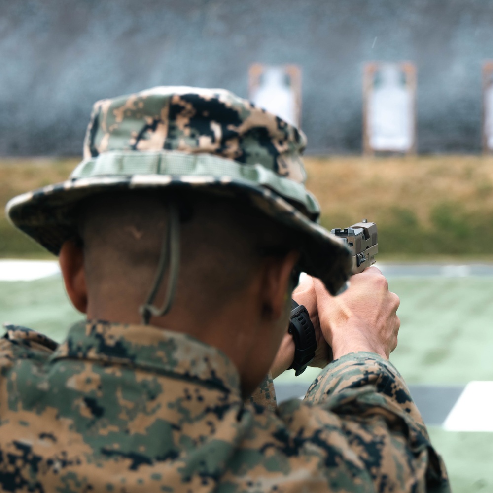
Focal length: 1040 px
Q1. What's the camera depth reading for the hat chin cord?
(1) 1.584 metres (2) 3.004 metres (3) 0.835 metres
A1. 3

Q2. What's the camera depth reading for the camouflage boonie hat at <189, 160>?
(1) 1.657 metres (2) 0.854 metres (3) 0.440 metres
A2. 2

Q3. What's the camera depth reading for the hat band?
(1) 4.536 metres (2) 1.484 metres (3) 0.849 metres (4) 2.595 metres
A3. 3

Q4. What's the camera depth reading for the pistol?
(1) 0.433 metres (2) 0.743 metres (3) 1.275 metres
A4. 3

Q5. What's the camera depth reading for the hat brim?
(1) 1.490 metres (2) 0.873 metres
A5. 2

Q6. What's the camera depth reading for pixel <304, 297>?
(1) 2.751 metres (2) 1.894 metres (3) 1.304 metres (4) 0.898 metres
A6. 3

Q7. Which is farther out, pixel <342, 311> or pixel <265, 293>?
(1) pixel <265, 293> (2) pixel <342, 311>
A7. 2

